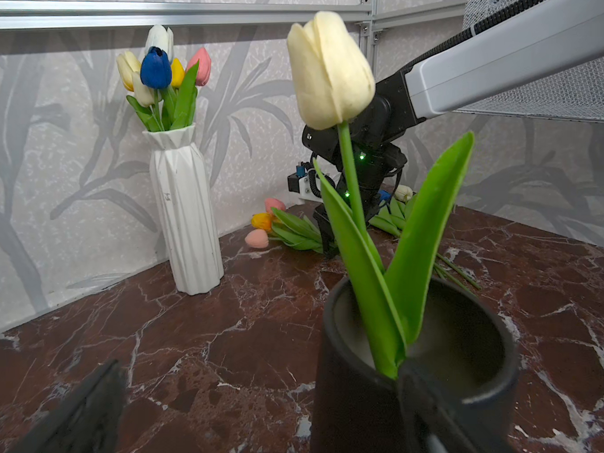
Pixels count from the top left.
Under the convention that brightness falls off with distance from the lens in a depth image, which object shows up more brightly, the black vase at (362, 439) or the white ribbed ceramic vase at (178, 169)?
the black vase
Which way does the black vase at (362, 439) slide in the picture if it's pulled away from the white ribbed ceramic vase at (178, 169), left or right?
right
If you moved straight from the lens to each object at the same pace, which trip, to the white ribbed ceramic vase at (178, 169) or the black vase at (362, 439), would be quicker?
the black vase
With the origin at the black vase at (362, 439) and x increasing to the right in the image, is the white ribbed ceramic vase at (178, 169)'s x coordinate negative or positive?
negative
